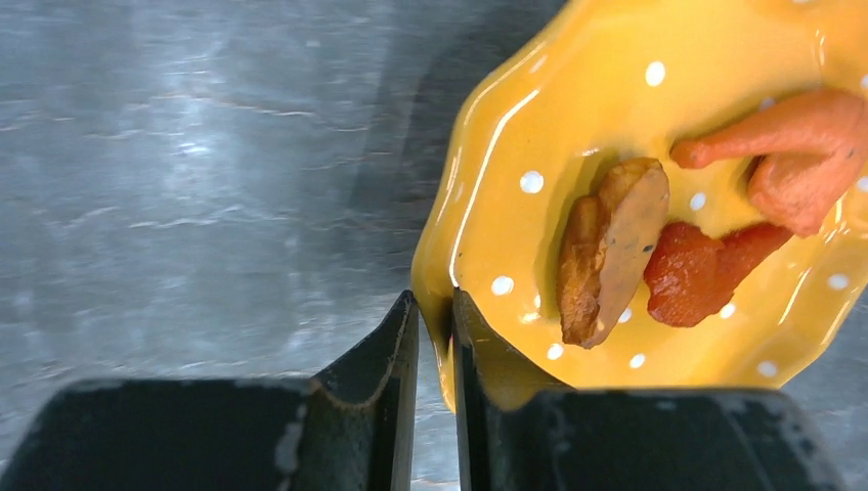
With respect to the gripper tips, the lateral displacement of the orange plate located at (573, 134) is 46 millimetres right.
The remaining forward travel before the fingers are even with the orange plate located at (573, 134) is 39 millimetres.
